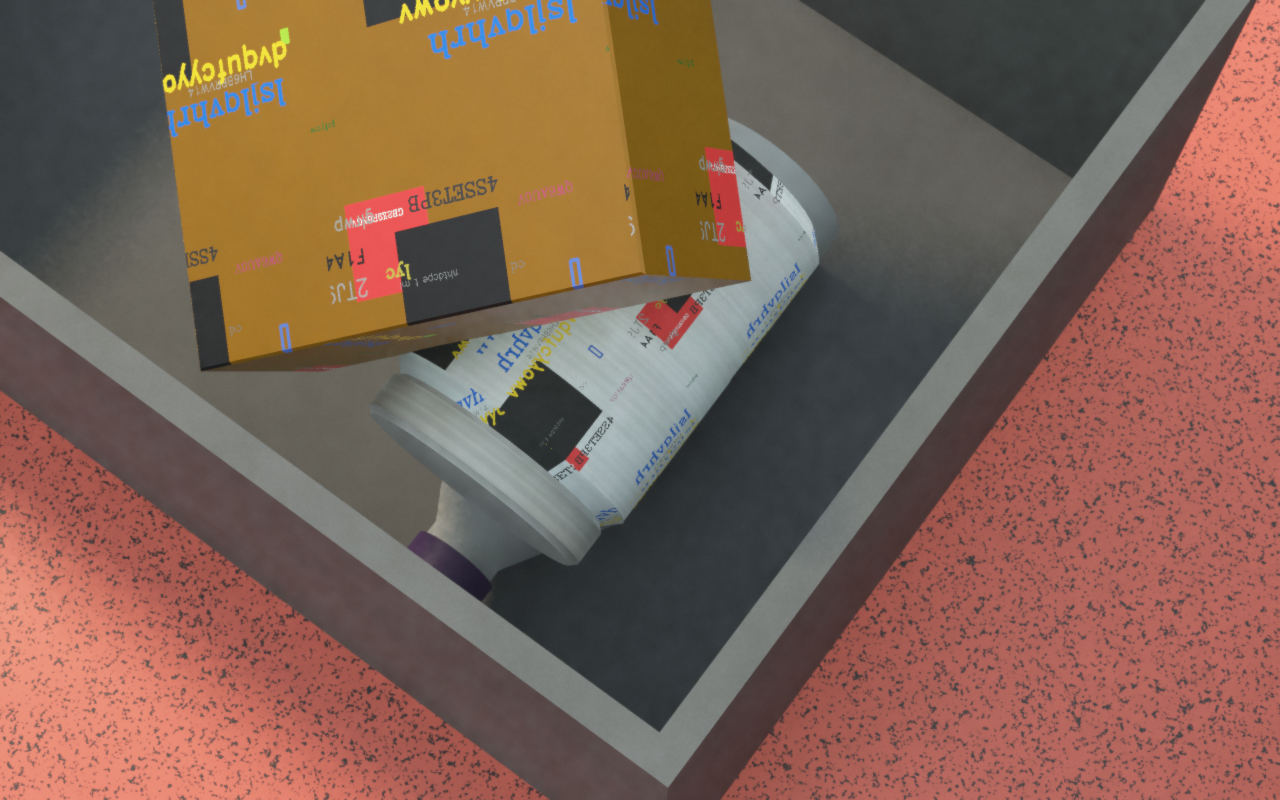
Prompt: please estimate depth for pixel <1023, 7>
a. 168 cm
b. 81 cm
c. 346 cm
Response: b. 81 cm

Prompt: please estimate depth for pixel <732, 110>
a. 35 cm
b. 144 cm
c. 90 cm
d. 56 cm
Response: c. 90 cm

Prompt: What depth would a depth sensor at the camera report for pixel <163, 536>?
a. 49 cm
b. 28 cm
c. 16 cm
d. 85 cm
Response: d. 85 cm

